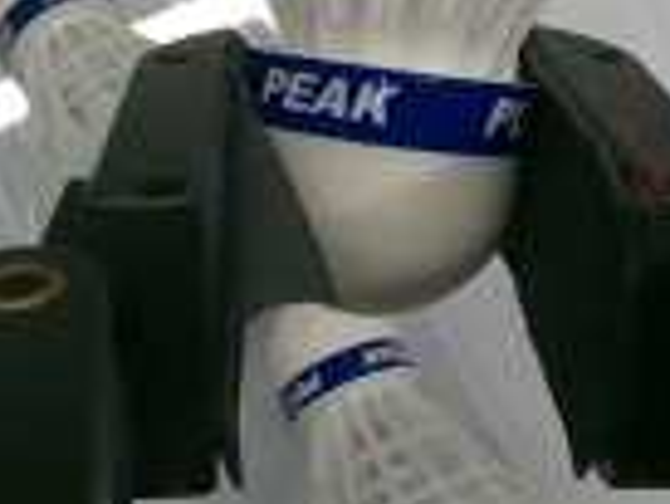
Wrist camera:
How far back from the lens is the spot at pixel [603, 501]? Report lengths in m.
0.221
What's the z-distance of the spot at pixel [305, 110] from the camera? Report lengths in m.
0.102
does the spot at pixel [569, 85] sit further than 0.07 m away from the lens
Yes
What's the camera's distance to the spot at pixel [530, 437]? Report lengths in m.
0.222
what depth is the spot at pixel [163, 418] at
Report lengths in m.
0.087
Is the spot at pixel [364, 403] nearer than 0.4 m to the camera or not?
Yes
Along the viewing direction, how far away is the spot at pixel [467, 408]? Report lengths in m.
0.221
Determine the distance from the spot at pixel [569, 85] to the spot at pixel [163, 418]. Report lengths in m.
0.047
